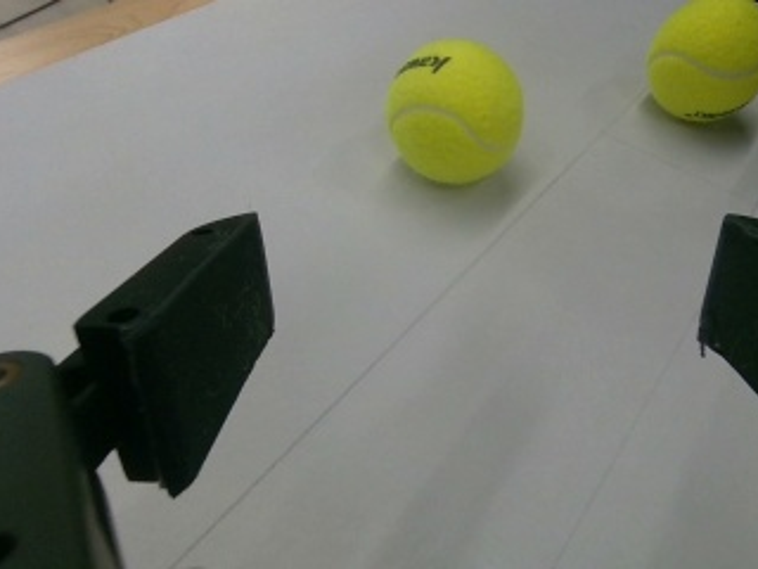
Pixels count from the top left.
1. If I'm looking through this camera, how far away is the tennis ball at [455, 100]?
That's 21.9 centimeters.
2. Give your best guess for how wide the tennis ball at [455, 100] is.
That'd be about 6.2 centimeters.
